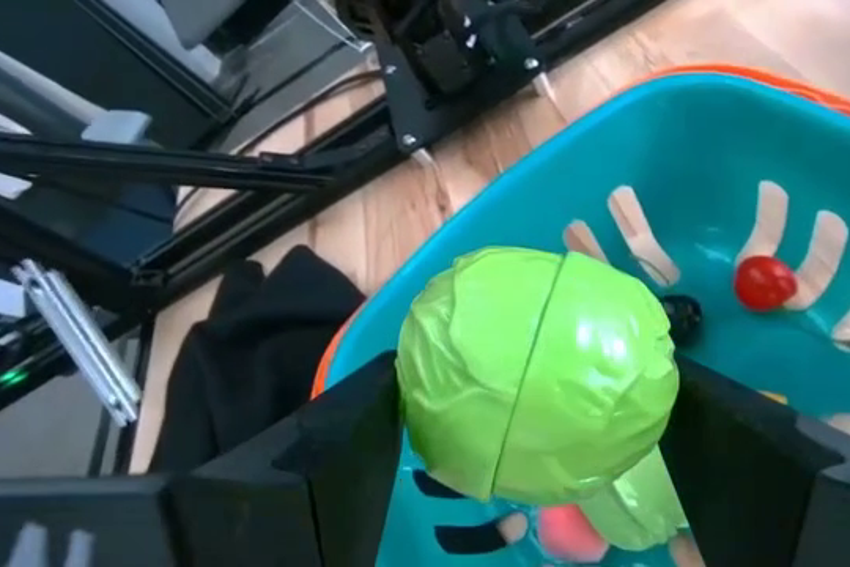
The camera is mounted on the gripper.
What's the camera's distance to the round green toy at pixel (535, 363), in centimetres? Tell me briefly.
Measured from the camera, the round green toy at pixel (535, 363) is 8.0 cm away.
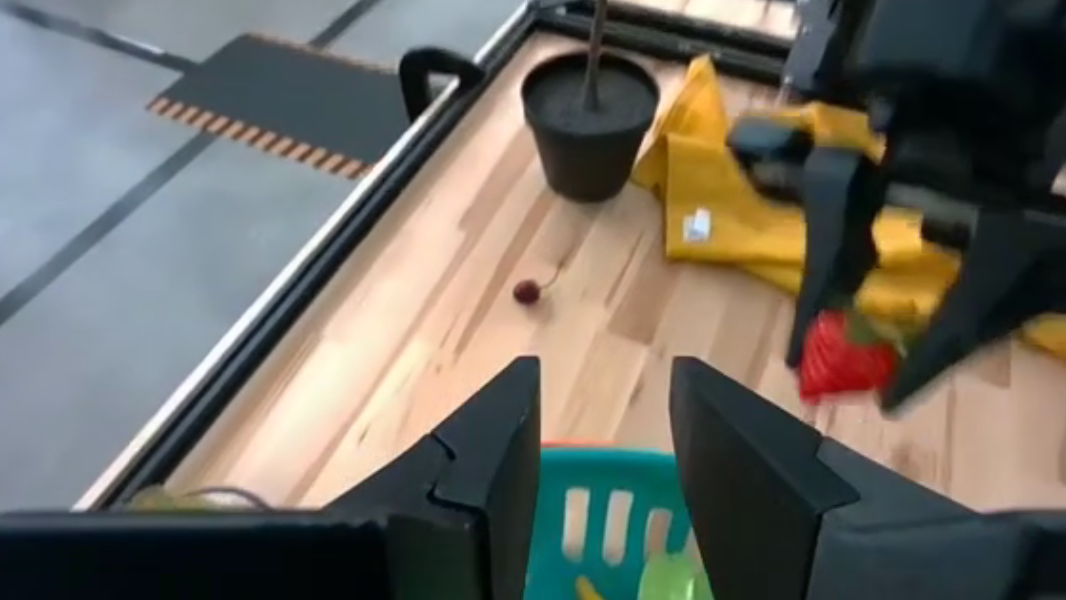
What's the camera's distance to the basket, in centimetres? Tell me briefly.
Measured from the camera, the basket is 41.0 cm away.
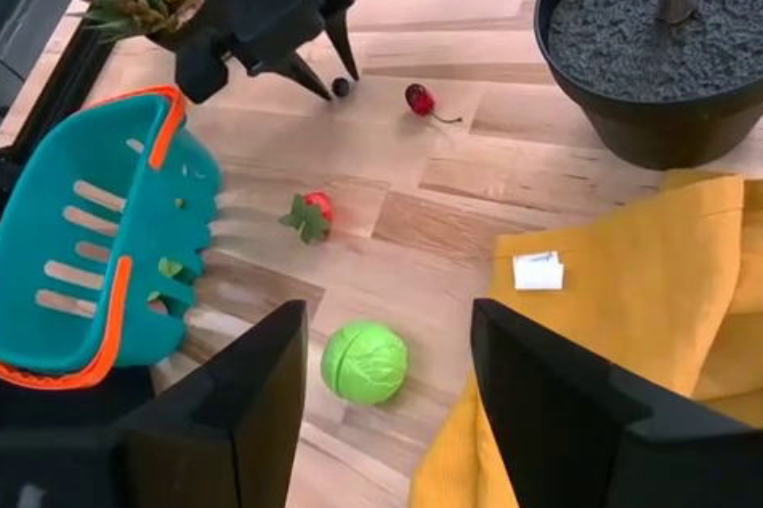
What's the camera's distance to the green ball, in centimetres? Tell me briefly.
Measured from the camera, the green ball is 29.9 cm away.
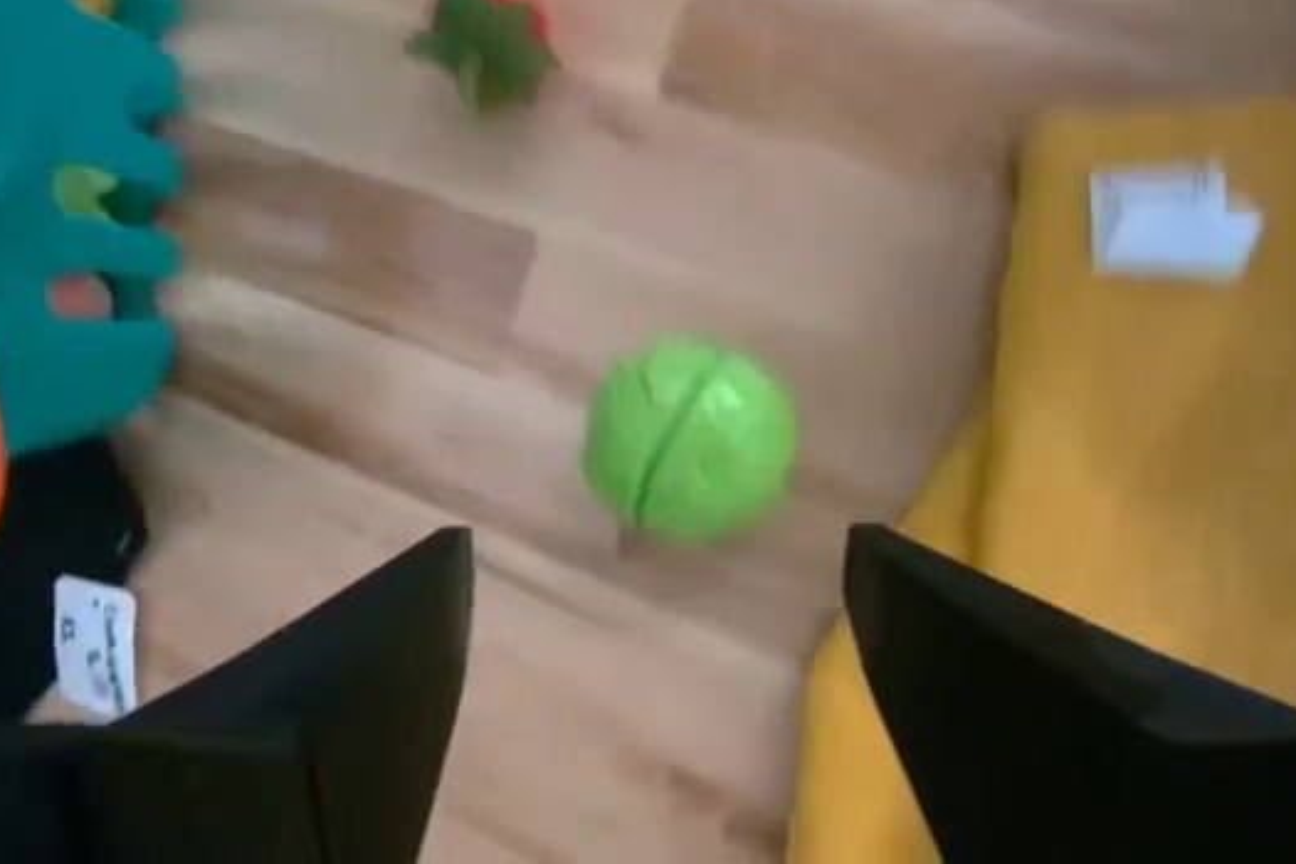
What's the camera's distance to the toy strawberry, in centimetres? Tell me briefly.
Measured from the camera, the toy strawberry is 19.6 cm away.
